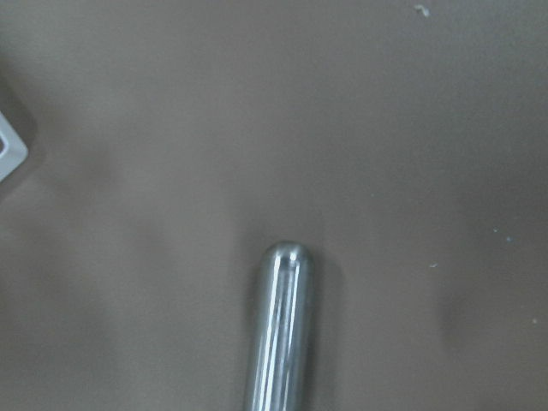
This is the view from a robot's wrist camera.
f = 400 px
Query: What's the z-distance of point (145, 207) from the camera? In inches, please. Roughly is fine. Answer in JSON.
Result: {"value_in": 8}
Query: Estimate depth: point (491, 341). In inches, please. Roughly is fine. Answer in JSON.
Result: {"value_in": 7}
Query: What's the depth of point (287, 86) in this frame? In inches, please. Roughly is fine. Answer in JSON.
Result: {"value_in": 8}
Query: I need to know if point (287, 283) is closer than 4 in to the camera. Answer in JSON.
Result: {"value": false}
